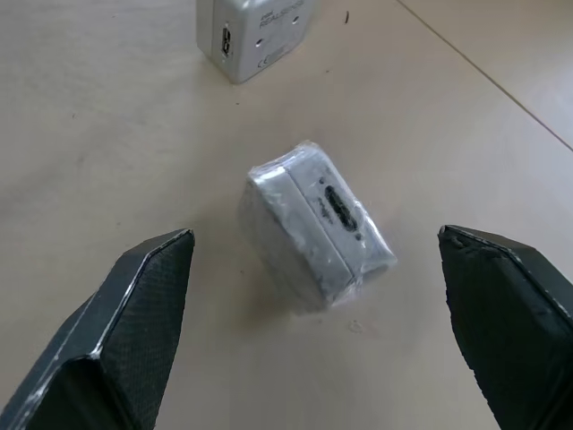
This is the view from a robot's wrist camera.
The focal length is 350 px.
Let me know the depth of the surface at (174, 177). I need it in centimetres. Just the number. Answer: 12.7
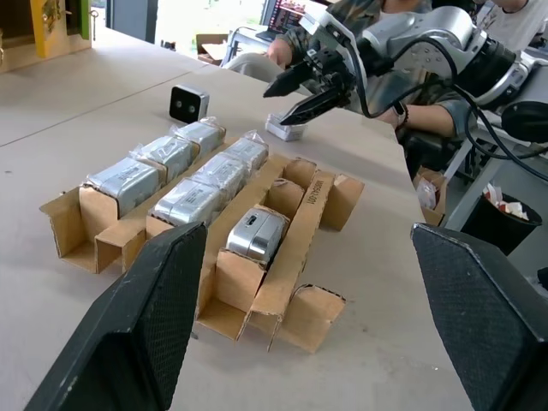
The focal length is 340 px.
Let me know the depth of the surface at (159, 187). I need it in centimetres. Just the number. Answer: 23.4
